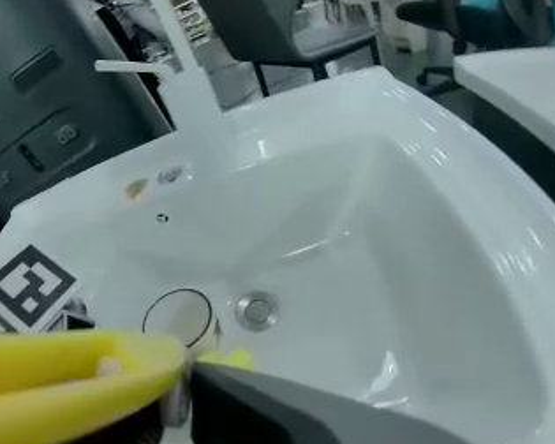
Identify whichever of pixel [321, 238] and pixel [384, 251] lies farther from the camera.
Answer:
pixel [321, 238]
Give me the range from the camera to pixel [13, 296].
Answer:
11.4 centimeters
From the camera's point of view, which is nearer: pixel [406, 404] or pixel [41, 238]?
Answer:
pixel [406, 404]
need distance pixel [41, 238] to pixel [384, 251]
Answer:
49.1 centimeters
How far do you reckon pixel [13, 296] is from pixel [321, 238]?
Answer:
35.3 centimeters
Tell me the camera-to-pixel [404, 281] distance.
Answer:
27.7 centimeters
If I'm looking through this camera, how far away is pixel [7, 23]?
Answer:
27.9 centimeters
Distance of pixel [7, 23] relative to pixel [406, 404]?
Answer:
85.8 centimeters
